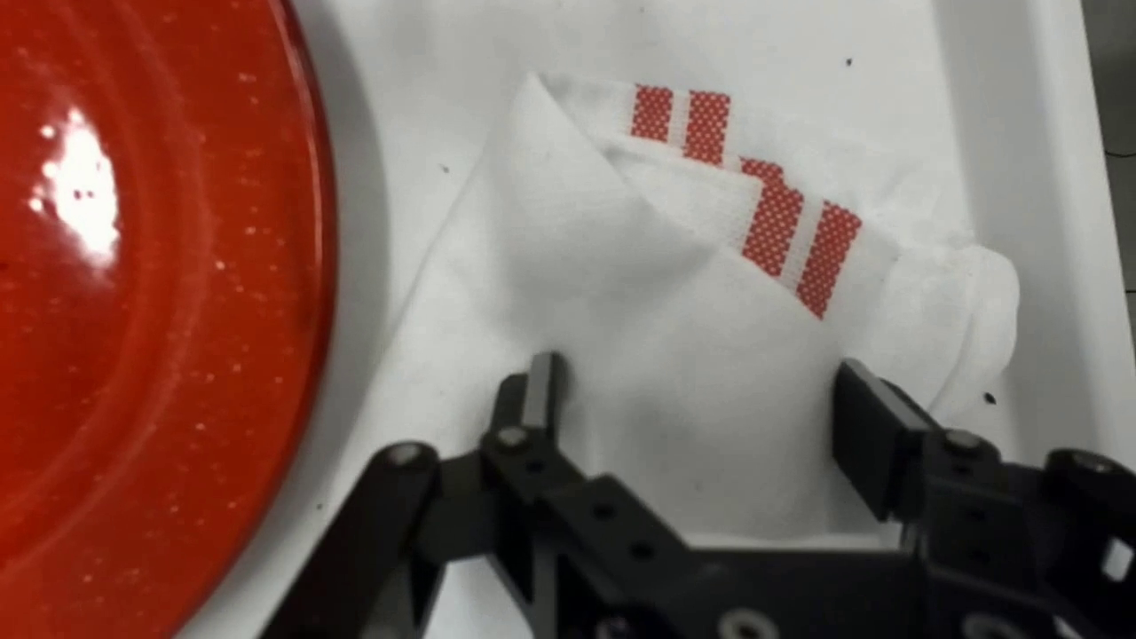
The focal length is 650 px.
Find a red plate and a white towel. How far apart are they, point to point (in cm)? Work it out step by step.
Red plate: at (167, 233), depth ≈ 14.5 cm
White towel: at (688, 242), depth ≈ 16.2 cm
Difference across the image ≈ 11.9 cm
Depth difference = 16.2 − 14.5 = 1.7 cm
Total distance = √(difference across the image² + depth difference²) = √(11.9² + 1.7²) = 12.0 cm
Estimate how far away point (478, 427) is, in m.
0.16
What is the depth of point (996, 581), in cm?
8.2
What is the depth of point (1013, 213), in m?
0.17
